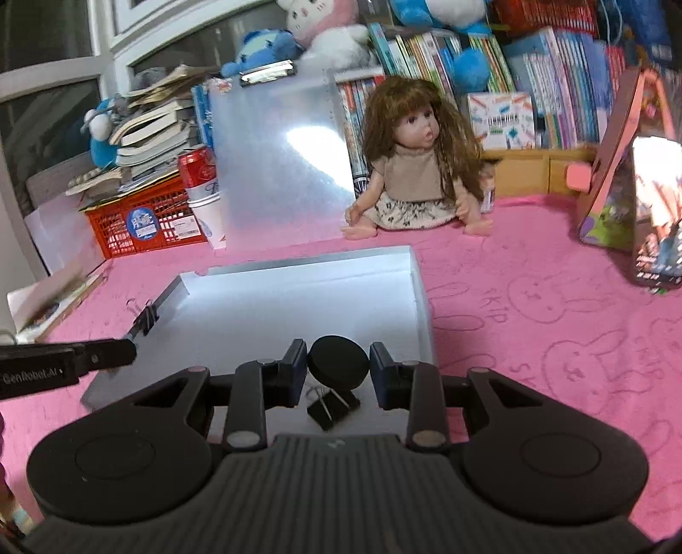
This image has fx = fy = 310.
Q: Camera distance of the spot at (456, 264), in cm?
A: 35.9 cm
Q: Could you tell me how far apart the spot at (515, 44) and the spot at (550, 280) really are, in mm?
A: 479 mm
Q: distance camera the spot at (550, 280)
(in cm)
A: 29.2 cm
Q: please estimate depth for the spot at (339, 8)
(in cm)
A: 45.2 cm
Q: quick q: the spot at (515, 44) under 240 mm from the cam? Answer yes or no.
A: no
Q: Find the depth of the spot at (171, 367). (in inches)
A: 11.0 in
